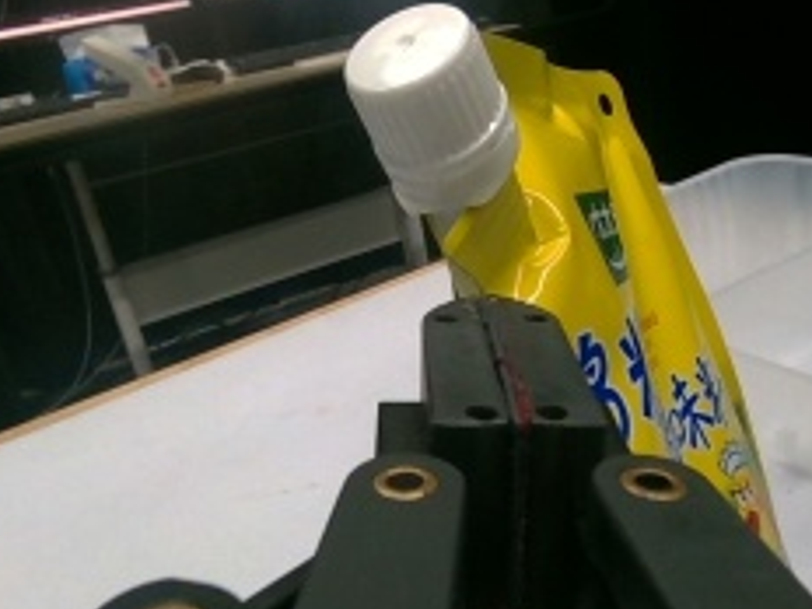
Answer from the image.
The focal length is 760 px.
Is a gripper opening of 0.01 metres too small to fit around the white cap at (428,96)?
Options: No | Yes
Yes
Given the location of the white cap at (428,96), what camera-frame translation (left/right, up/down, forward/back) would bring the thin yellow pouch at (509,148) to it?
left: 0.015 metres, up: 0.005 metres, back: 0.017 metres
